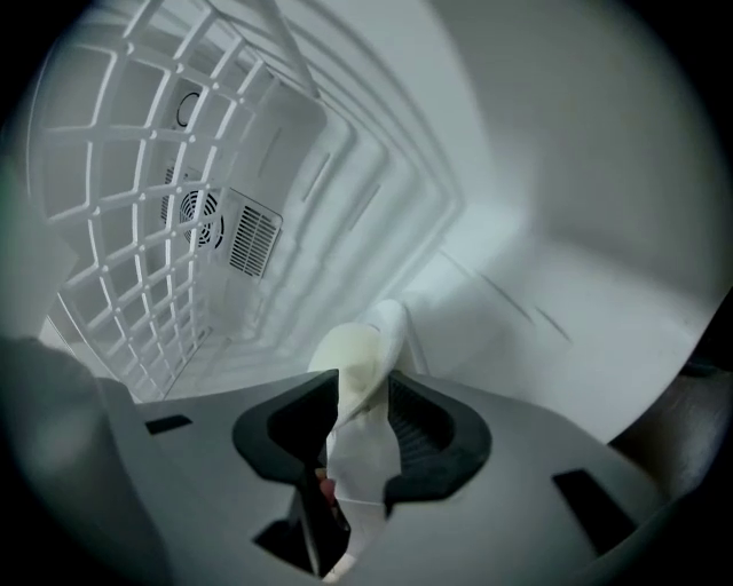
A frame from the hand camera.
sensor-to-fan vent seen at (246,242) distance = 7.6 inches.
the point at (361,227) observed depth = 7.4 inches.
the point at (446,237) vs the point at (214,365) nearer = The point at (446,237).
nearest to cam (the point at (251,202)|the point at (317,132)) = The point at (317,132).
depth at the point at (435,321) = 4.7 inches.
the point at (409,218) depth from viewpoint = 7.1 inches.
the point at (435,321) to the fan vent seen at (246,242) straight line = 9.1 inches.
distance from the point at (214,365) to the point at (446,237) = 14.2 inches.
